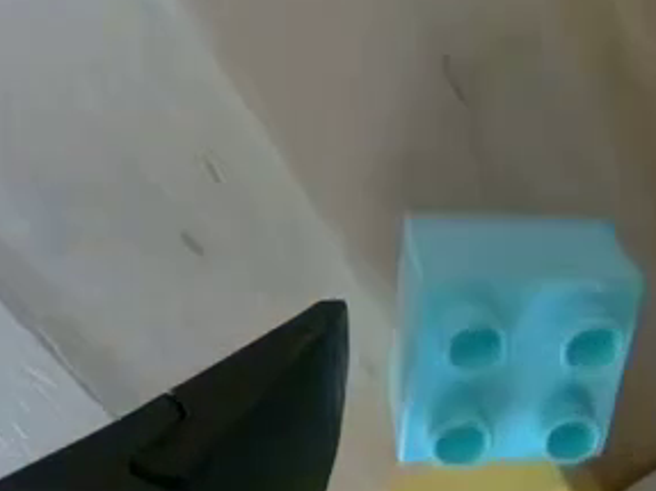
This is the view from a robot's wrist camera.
Question: What's the range from the camera to the spot at (x=156, y=469) (inches)?
Answer: 2.6 in

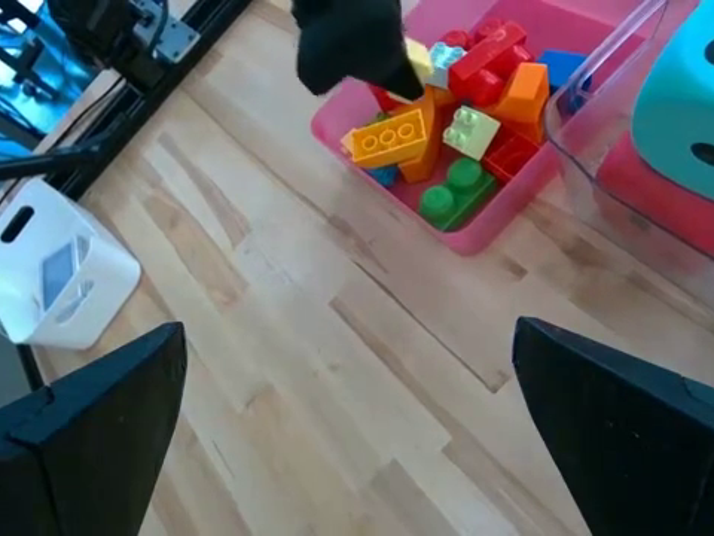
Question: What's the range from the camera to the spot at (x=45, y=305) (inches)?
Answer: 21.6 in

